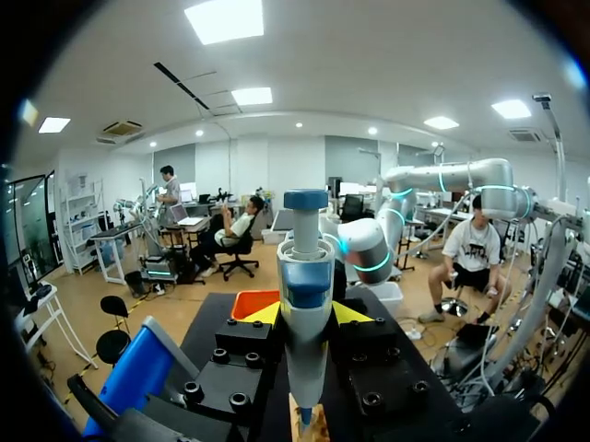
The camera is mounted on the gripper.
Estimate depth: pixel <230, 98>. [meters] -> Roughly 2.431 m.
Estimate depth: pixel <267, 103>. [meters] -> Roughly 2.896 m.
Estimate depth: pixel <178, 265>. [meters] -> Roughly 2.201 m.
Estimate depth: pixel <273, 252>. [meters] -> Roughly 3.371 m.
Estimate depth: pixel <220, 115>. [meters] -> Roughly 3.079 m.
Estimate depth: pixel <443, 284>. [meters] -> Roughly 2.066 m.
